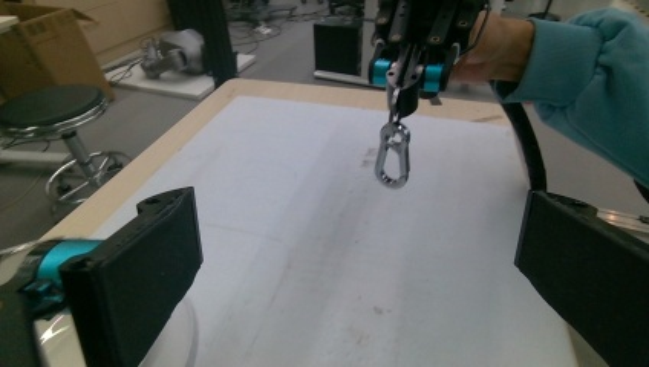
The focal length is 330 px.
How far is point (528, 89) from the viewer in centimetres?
30.1

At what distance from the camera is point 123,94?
84.56 inches

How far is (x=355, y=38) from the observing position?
2008 millimetres

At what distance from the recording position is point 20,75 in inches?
69.71

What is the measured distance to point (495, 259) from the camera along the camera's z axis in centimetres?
35.2

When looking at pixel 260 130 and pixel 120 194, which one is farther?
pixel 260 130

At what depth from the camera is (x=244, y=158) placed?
49.6 cm

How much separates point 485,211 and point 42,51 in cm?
220.3

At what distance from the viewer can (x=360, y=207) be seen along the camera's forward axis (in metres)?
0.414

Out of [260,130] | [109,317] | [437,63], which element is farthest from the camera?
[260,130]

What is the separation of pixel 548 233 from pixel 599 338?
0.081 ft

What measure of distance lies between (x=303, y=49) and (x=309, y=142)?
94.64 inches

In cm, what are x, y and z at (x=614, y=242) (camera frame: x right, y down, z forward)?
(5.7, 1.2, 6.5)

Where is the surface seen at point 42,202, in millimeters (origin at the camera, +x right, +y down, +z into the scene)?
(-1197, 81, 1394)

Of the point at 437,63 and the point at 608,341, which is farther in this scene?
the point at 437,63

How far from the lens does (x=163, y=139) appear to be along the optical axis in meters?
0.574

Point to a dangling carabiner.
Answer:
(394, 155)

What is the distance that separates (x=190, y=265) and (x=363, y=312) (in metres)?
0.256
